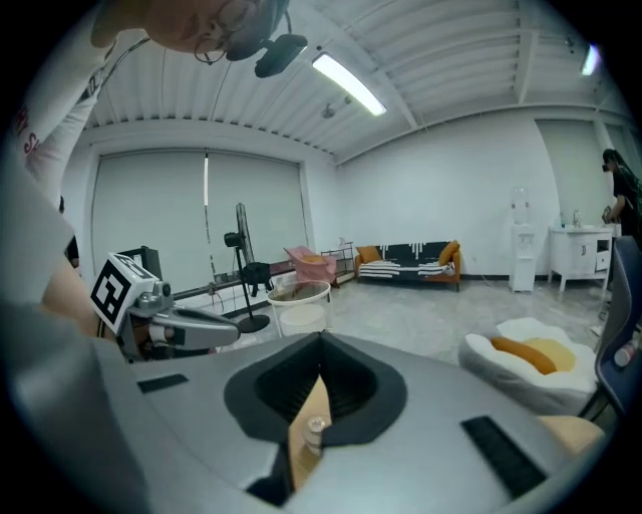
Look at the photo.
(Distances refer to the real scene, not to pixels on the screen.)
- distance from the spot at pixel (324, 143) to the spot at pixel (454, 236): 9.9 feet.
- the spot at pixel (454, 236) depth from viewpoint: 6.6 feet.
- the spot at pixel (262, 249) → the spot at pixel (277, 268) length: 1.6 feet.
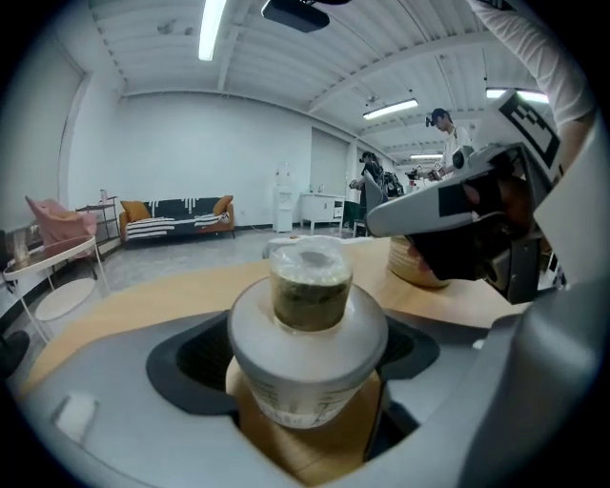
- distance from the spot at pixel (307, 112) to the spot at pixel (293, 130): 1.8 feet.
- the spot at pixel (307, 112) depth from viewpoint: 8.7 feet.
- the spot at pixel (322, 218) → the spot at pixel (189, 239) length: 8.9 feet.
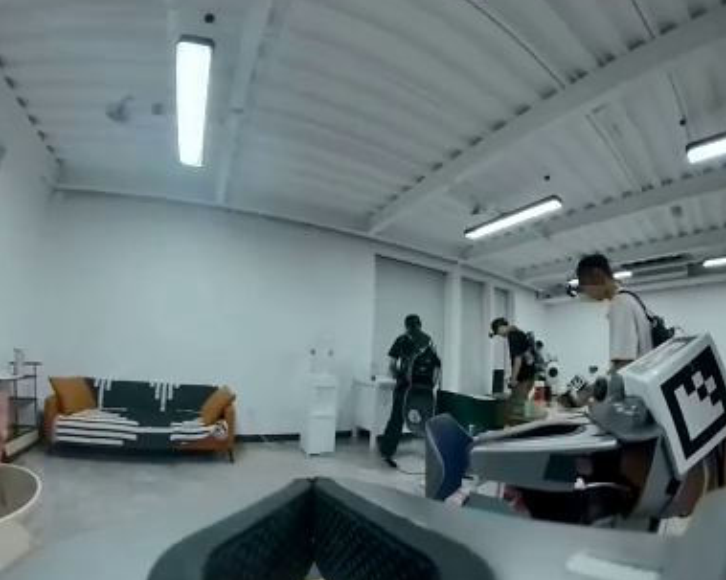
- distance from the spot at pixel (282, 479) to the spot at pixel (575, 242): 16.9 feet.
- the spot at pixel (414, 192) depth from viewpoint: 10.4 feet.
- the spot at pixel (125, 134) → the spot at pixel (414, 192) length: 9.5 feet.
